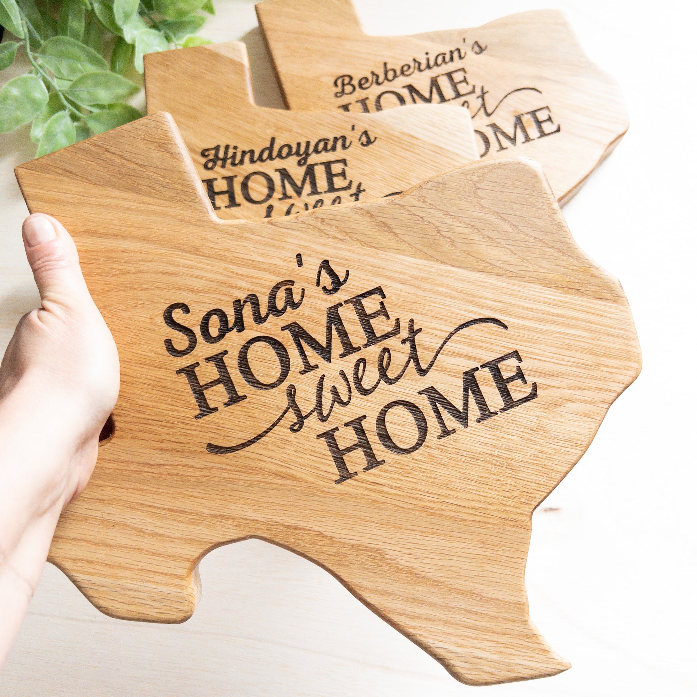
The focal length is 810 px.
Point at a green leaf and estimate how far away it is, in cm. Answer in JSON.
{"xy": [100, 88], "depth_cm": 65.1}
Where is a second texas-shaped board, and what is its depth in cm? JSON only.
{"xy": [295, 141], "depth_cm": 61.3}
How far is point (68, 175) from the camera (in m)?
0.530
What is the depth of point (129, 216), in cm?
52.5
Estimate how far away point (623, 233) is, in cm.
68.1
